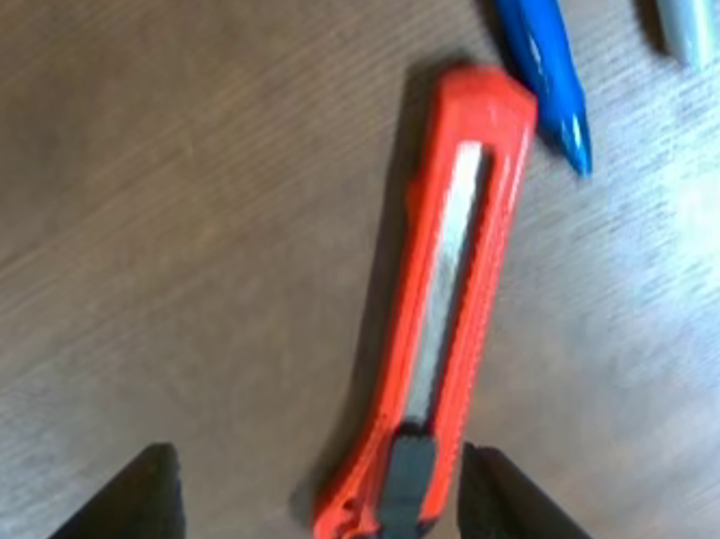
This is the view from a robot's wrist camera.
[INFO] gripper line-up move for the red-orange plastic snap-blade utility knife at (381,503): 16 millimeters to the right and 84 millimeters down
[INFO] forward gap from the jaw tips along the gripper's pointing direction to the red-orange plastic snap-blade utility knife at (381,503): 76 millimeters
